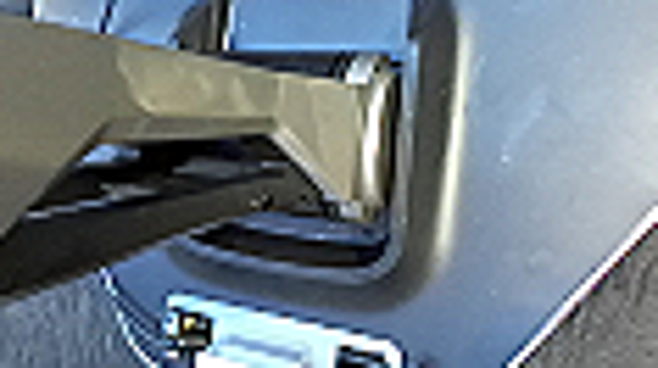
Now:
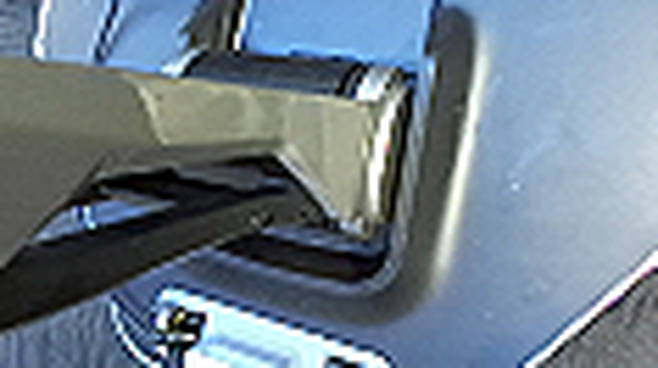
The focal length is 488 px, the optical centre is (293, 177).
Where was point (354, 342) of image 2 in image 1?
[364, 331]
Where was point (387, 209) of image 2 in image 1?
[385, 192]
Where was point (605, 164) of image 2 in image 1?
[592, 132]
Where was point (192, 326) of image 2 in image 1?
[202, 330]
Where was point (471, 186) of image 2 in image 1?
[465, 165]
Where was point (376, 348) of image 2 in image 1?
[387, 334]
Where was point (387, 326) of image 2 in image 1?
[395, 311]
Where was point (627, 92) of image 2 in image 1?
[607, 60]
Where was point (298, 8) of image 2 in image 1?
[283, 9]
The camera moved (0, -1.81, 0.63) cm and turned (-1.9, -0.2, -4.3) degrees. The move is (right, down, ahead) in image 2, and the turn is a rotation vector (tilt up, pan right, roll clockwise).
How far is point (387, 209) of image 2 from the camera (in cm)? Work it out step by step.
Same point in image 1: (385, 192)
Lens distortion: small
With the camera's turn undone = (385, 192) rotated by (1.9, 0.2, 4.3) degrees = (386, 183)
Shift in y = 183 - 209 = -26 px
Pixels from centre = 183 - 177 = 6 px
Depth = (focal length * move down - pixels from centre * move ahead) / shift = (488 * (-1.81) - 6 * 0.63) / (-26) = (-883.28 - 3.78) / (-26) = -887.06 / (-26) = 34.1 cm
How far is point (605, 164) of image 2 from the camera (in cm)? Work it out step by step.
Same point in image 1: (592, 132)
Lens distortion: small
With the camera's turn undone = (592, 132) rotated by (1.9, 0.2, 4.3) degrees = (598, 138)
Shift in y = 138 - 164 = -26 px
Pixels from centre = 138 - 177 = -39 px
Depth = (focal length * move down - pixels from centre * move ahead) / shift = (488 * (-1.81) - (-39) * 0.63) / (-26) = (-883.28 - (-24.57)) / (-26) = -858.71 / (-26) = 33.0 cm
